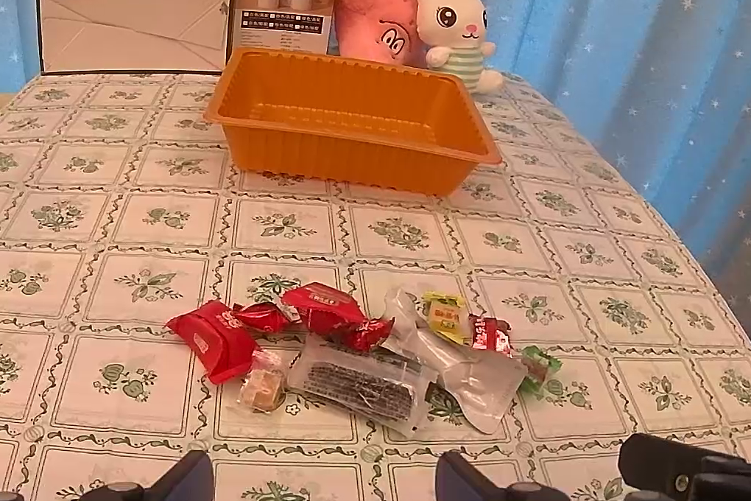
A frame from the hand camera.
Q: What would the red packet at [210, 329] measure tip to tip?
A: 0.051 meters
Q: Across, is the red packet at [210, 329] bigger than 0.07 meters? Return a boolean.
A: false
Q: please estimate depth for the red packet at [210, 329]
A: 0.339 meters
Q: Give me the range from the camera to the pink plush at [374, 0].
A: 0.669 meters
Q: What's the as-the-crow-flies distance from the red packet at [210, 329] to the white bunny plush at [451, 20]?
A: 0.581 meters
